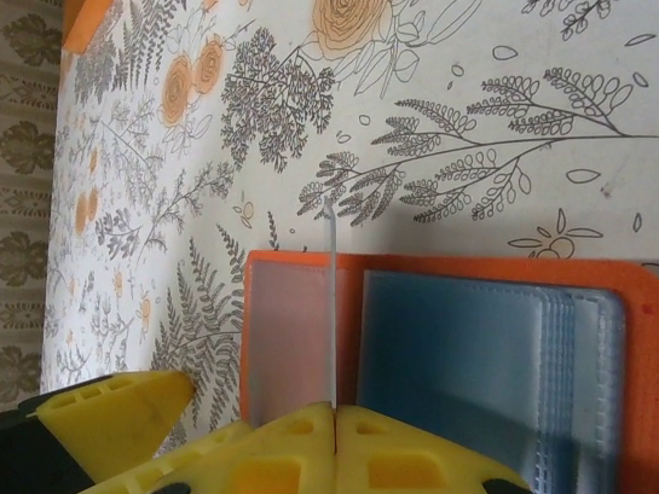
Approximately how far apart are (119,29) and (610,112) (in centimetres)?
38.5

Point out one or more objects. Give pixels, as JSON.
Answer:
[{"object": "teal credit card", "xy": [331, 312]}]

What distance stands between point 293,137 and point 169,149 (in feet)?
0.401

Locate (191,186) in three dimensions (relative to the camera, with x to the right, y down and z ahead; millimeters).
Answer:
(-72, -31, 246)

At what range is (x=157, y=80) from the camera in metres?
0.294

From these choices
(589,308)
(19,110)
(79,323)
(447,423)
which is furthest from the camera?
(19,110)

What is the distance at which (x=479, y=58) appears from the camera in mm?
118

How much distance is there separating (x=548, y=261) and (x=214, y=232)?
165mm

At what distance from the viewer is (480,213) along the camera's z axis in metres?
0.115

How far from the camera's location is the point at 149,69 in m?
0.310

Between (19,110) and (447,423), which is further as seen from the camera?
(19,110)

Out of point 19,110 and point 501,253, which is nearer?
point 501,253

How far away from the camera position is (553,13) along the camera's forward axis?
0.104 meters

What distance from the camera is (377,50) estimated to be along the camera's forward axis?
0.146m

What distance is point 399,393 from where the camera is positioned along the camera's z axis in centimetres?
11.3

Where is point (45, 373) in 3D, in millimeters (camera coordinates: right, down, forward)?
(-305, 137, 502)

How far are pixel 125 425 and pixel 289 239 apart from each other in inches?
4.65

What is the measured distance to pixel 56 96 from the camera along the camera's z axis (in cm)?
62.0
